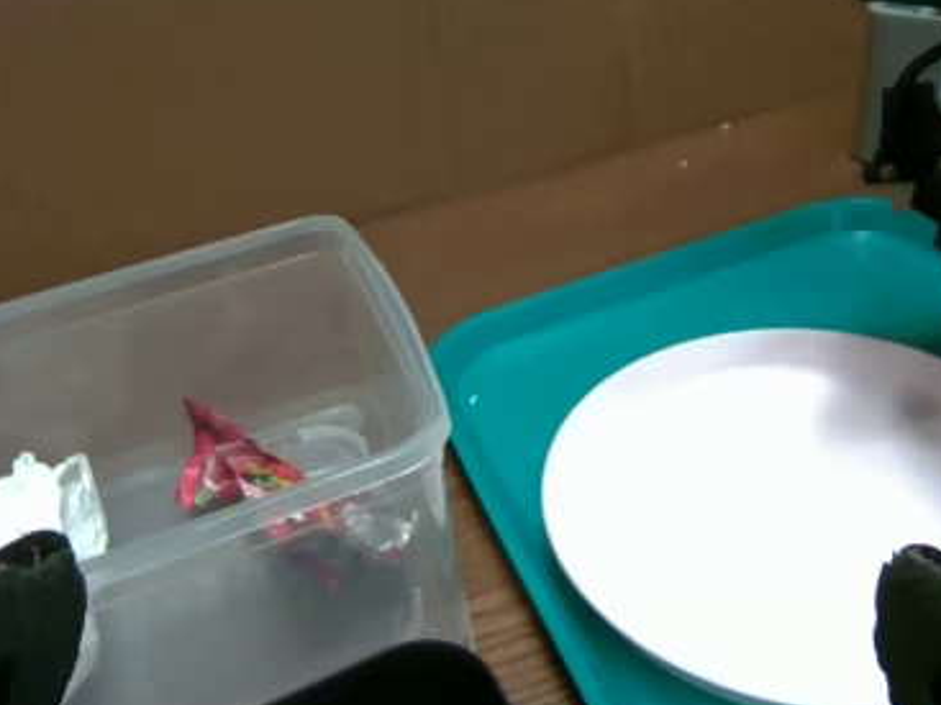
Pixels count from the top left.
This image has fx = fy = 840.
Q: Project the fingertip-to-smaller white dish near (770, 452) vector onto the approach axis: how long is it? Use cm. Answer in JSON.
A: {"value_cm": 20.2}
Q: how far left-right is the smaller white dish near (770, 452) relative to the hand
Use cm. Answer in JSON. Count right as positive.
A: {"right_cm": 11.6}
